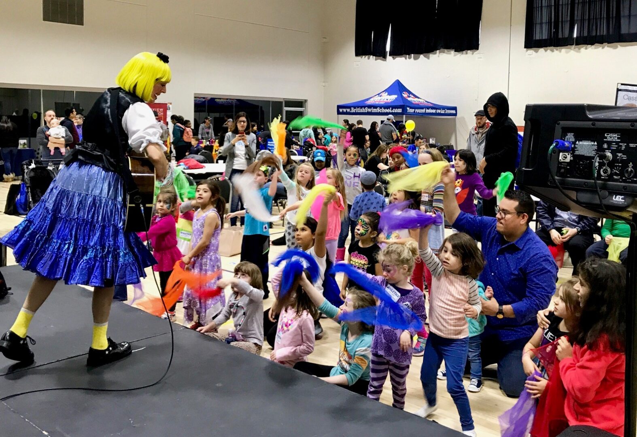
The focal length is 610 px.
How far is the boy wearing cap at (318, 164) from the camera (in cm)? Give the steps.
Opposite edges: (319, 149), (317, 176)
Real size: about 26.1 cm
Apparent size = sqrt((319 - 317)^2 + (176 - 149)^2) = 27 px
Distance from the camera = focal length * real size / apparent size = 610 * 26.1 / 27 = 589.7 cm
